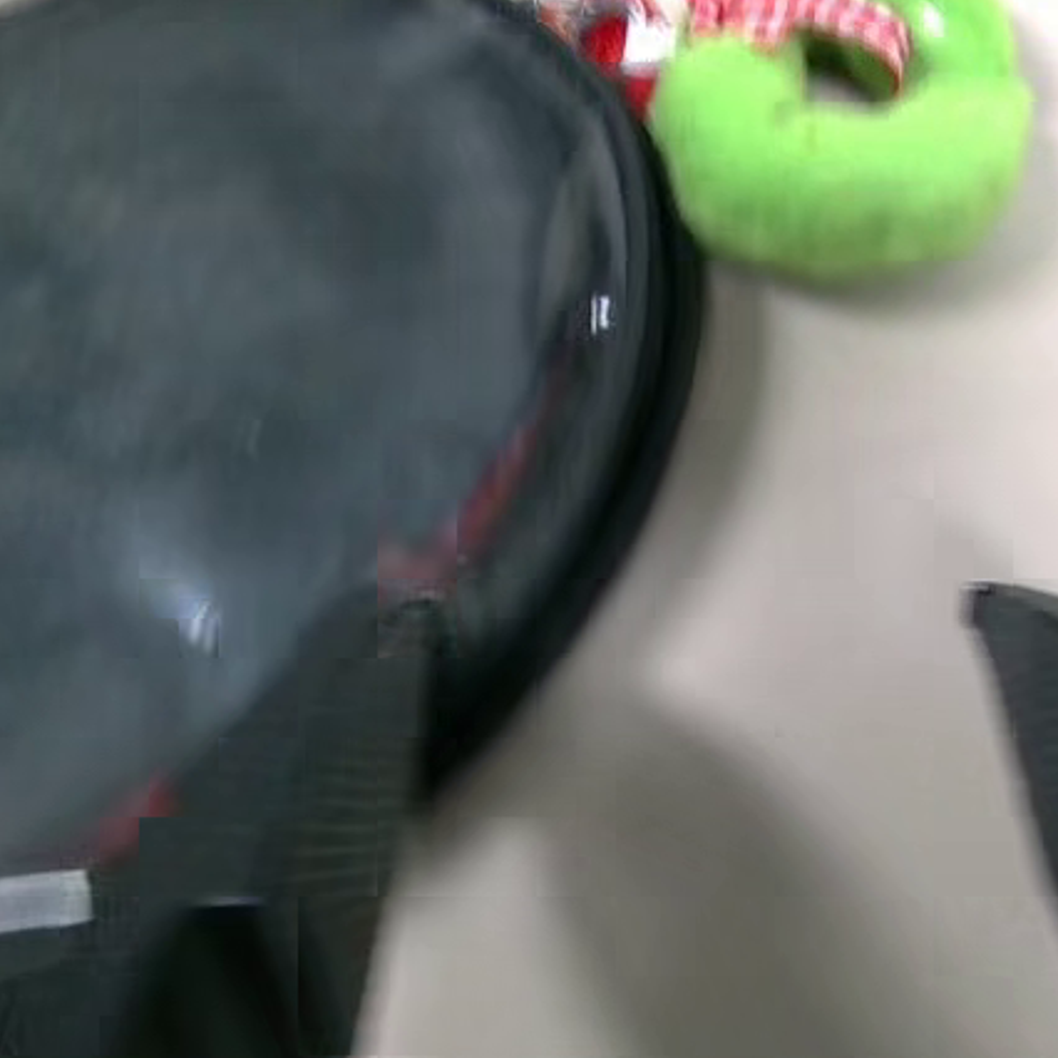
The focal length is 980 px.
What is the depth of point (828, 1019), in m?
0.101
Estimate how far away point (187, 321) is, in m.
0.143
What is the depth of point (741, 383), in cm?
14.2
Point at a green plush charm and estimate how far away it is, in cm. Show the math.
Pixel: (810, 189)
Opposite edges: (651, 111), (1031, 111)
Apparent size = 1031 - 651 = 380 px
True size: about 5.5 cm
Distance from the camera = focal length * true size / apparent size = 980 * 5.5 / 380 = 14.2 cm
